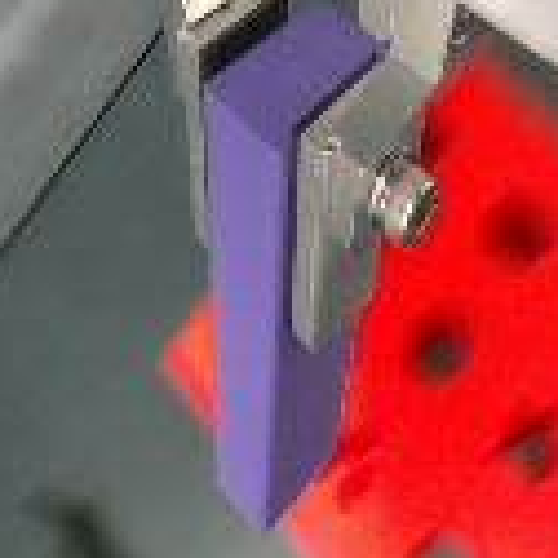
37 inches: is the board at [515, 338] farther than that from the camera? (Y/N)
N
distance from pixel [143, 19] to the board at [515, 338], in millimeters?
335 millimeters
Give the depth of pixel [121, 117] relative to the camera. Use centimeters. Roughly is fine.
55 centimeters
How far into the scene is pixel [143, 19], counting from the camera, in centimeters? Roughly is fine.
55 centimeters
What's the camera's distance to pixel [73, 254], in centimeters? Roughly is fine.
53 centimeters
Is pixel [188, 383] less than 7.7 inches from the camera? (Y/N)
N
